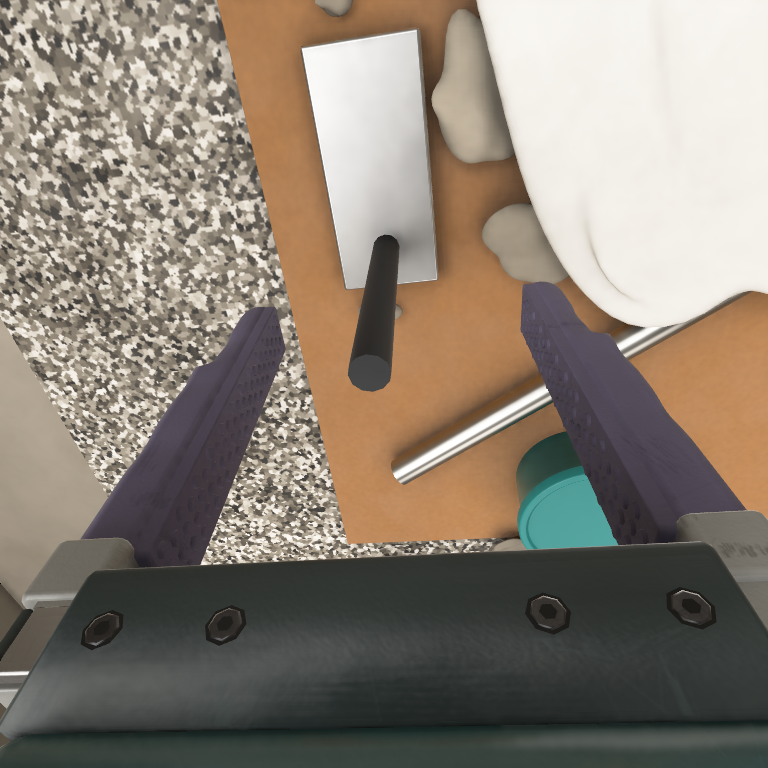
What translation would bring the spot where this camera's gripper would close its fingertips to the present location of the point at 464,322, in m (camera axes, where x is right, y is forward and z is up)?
(0.050, 0.169, 0.020)

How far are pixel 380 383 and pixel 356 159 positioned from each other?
0.502 ft

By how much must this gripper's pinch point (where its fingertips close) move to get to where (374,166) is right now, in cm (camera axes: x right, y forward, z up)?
(-1.0, 10.5, 9.8)

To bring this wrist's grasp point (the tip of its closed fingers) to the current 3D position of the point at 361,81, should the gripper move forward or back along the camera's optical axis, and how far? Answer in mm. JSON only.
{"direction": "forward", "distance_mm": 84}

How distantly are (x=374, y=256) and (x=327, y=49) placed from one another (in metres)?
0.102

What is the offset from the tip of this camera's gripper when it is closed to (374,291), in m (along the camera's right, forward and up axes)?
(-0.009, 0.055, 0.019)

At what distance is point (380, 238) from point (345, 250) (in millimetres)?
24

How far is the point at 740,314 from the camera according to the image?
323mm

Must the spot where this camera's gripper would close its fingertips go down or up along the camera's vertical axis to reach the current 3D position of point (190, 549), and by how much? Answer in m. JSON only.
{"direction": "down", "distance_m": 0.054}

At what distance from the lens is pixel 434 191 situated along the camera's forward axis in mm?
290

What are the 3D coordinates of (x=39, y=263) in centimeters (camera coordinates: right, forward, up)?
(-23.6, 33.7, 8.2)

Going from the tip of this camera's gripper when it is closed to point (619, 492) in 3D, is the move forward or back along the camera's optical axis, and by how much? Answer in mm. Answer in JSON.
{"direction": "back", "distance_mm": 77}

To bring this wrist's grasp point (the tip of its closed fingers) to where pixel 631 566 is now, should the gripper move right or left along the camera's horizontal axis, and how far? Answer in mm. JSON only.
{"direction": "right", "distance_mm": 24}

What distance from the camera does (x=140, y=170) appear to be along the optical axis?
11.84 inches

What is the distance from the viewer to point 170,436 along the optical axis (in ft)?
0.353

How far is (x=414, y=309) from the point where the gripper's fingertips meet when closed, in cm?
16.9

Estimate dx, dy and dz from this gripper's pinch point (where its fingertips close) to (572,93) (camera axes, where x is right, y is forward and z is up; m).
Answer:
(0.080, 0.056, 0.109)

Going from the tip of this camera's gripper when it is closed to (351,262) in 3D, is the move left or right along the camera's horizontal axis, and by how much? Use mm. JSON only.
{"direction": "left", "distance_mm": 25}

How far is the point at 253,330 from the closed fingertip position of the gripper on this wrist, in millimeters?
48

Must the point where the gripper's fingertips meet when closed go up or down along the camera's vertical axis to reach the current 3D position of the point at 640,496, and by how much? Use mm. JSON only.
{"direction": "down", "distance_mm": 41}
